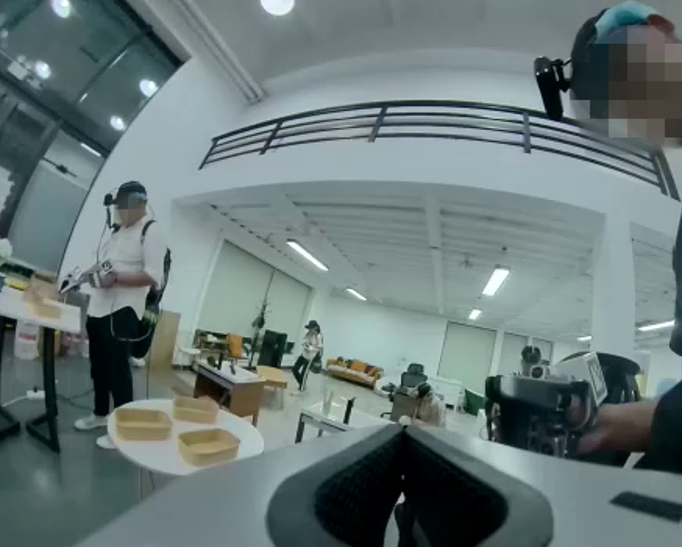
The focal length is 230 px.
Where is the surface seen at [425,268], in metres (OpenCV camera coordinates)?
(1.481, -0.127, 4.038)

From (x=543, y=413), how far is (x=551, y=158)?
2.225 m

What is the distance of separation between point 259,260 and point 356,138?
3.915 metres

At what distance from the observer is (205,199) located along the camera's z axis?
127.56 inches

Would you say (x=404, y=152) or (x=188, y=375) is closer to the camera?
(x=404, y=152)

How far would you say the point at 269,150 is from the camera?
3.103m

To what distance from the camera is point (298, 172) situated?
7.779 ft

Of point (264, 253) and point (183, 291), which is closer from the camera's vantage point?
point (183, 291)

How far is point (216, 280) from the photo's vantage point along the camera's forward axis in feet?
15.124

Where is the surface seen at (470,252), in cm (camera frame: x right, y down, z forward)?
(176.2, -34.5, 296.3)

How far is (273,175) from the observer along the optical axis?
8.263 feet

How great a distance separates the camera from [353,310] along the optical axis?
21.197ft

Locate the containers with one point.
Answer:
[139, 424]

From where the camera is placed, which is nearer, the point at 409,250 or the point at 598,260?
the point at 598,260

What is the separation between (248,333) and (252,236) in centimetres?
214.3

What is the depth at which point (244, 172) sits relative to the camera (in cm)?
281.0

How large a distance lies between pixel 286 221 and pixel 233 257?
1731 mm

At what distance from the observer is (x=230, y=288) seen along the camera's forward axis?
4926 mm
